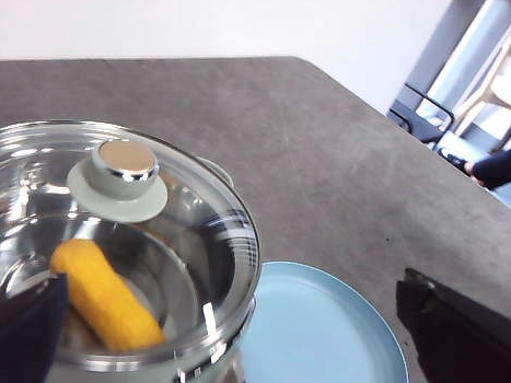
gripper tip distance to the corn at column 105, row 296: 26.0 centimeters
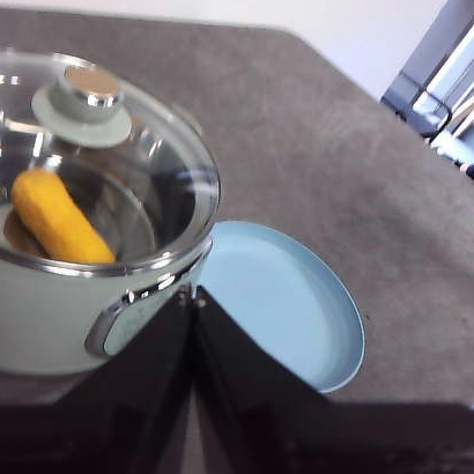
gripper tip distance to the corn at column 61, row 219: 28.1 centimeters
